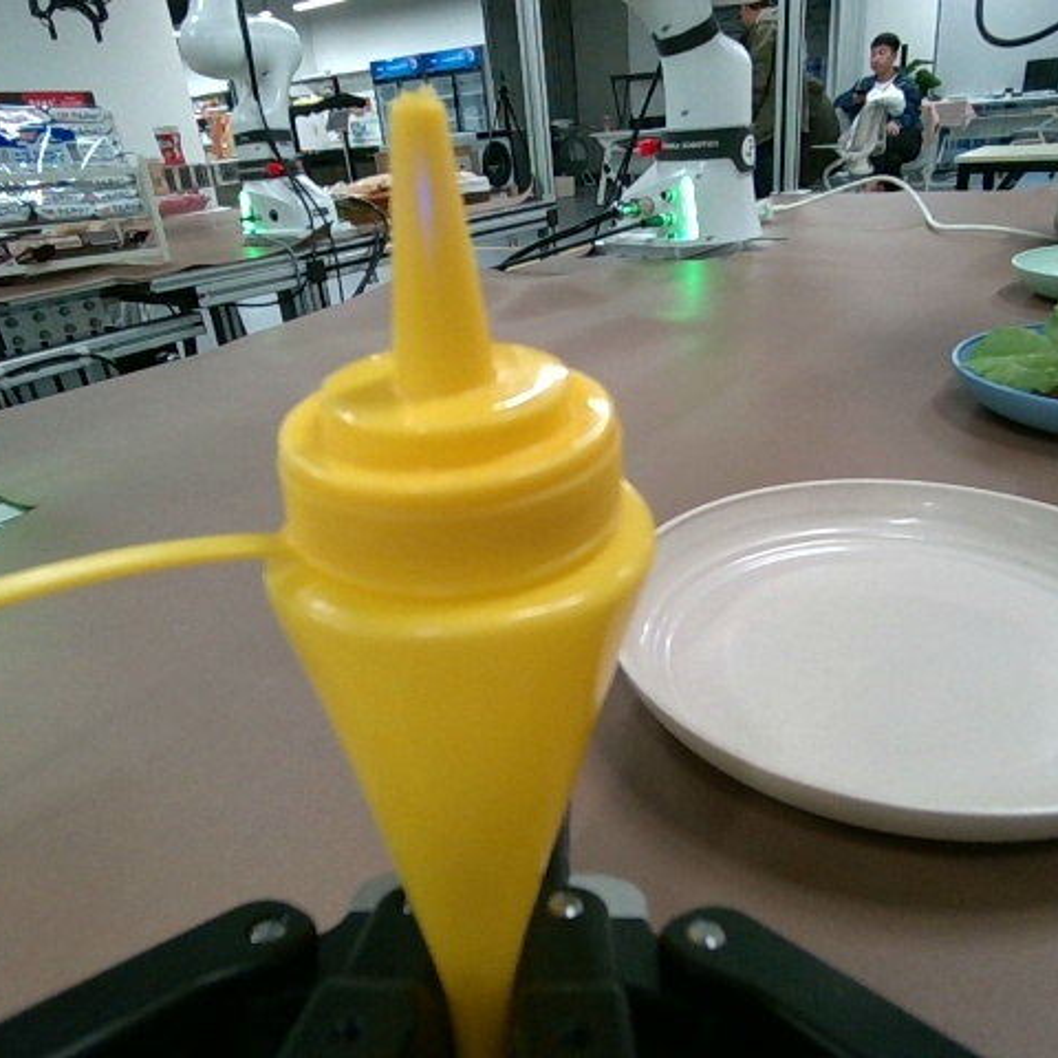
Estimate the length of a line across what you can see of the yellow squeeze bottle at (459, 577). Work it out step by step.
Real size ~ 3.9 cm
Edge pixels: (285, 528), (624, 625)
Apparent size = sqrt((624 - 285)**2 + (625 - 528)**2) = 353 px
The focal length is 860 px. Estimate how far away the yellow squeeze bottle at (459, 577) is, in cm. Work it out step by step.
Depth = focal length * real size / apparent size = 860 * 3.9 / 353 = 9.5 cm
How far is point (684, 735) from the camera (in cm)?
23.7
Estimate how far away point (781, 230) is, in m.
1.229
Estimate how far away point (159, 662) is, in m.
0.331
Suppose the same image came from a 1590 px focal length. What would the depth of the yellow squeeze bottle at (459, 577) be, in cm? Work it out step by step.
Depth = focal length * real size / apparent size = 1590 * 3.9 / 353 = 17.6 cm
